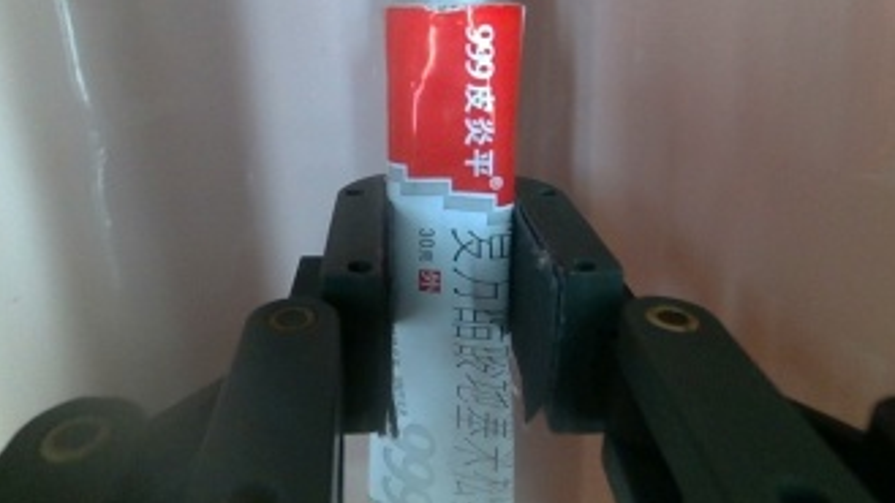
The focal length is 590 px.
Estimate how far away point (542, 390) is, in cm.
7.9
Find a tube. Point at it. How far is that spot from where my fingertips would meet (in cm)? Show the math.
Where the fingertips would meet: at (440, 224), depth ~ 11.2 cm
Tube: at (444, 455), depth ~ 9.4 cm
Ahead = object depth - fingertip depth = 9.4 - 11.2 = -1.8 cm
Right of the fingertips ~ -0.1 cm
Down from the fingertips ~ 3.6 cm
Distance = sqrt(ahead**2 + right**2 + down**2) = sqrt((-1.8)**2 + (-0.1)**2 + 3.6**2) = 4.0 cm
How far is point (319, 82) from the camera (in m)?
0.115
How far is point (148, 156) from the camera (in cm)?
11.7
